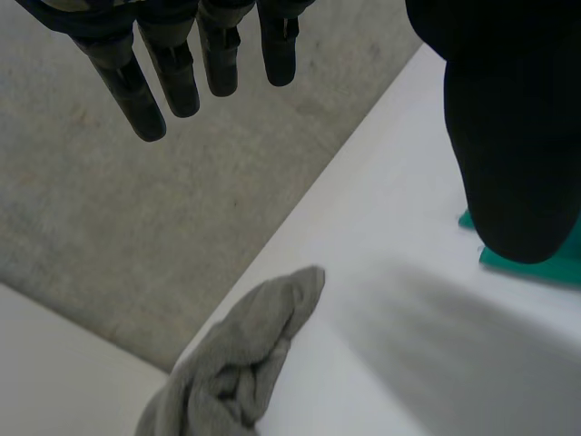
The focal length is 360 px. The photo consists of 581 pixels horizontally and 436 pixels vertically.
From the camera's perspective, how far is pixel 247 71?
66.7 cm

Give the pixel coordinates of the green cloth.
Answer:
[536,263]

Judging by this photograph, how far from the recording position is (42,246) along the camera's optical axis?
0.628m

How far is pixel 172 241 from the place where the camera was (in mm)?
685

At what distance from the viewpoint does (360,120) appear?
74.1 cm

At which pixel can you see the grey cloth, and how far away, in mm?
(246, 364), 379 mm

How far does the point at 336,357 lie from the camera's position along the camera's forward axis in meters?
0.326

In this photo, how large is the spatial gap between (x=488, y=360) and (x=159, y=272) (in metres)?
0.604

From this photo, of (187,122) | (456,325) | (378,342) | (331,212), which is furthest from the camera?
(187,122)

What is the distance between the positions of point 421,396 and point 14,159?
2.285 feet

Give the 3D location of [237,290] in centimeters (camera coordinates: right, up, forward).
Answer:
(-10.5, -13.5, 69.4)

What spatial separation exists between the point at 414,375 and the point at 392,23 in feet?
2.330

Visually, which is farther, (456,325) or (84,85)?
(84,85)

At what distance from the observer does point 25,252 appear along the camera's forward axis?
0.623 m

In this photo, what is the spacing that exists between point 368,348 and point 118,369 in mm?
518

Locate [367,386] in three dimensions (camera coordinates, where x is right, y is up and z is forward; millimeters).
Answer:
(59, -129, 276)

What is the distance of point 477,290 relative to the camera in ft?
0.830

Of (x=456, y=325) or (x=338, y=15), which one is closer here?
(x=456, y=325)

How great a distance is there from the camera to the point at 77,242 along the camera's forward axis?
642 millimetres
